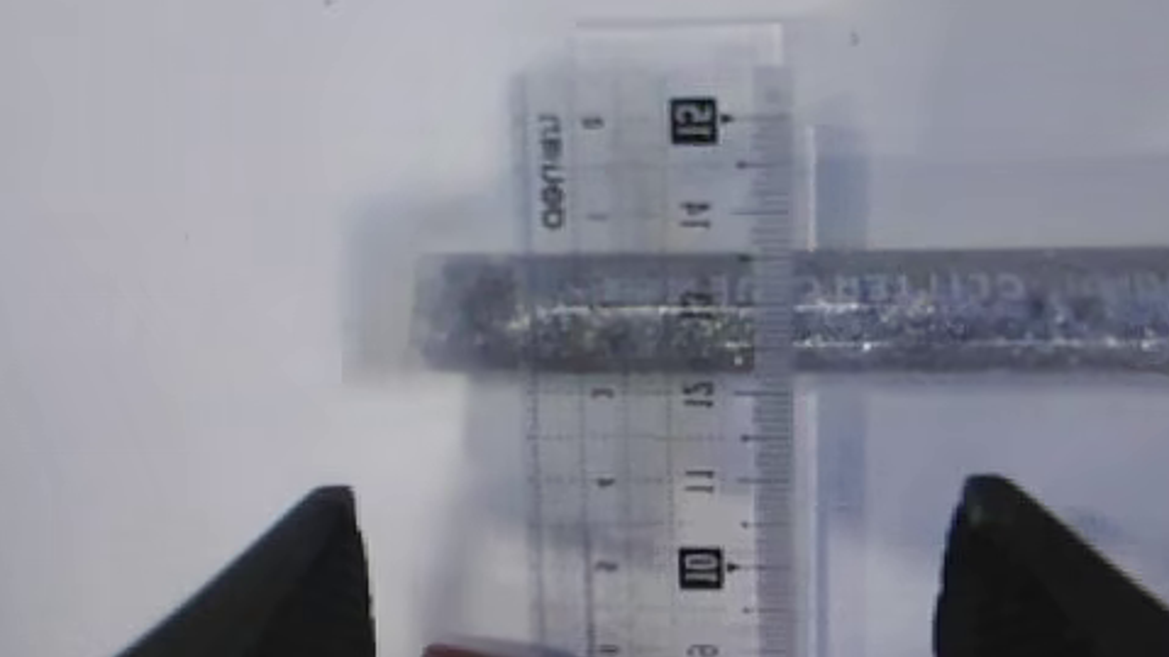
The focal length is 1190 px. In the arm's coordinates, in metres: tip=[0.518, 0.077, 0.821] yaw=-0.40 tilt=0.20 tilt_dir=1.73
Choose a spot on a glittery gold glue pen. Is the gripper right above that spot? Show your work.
Glittery gold glue pen: pixel (850, 313)
Spot straight below the gripper: (657, 454)
Offset right in the picture ≈ 0.021 m
Offset up in the picture ≈ 0.017 m
Picture right, in the arm's axes = (cos(yaw), sin(yaw)) = (cos(-0.40), sin(-0.40)) = (0.921, -0.389)
Picture up, in the arm's axes = (-sin(yaw), cos(yaw)) = (0.389, 0.921)
Move = offset right × picture right + offset up × picture up = 0.021 × (0.921, -0.389) + 0.017 × (0.389, 0.921) = (0.026, 0.007) m
New position = tip + move = (0.518, 0.077) + (0.026, 0.007) = (0.544, 0.084) m
Distance to move = √(0.026² + 0.007²) = 0.027 m
Lined up (within 0.02 m)? 0.027 ≥ 0.02, so no
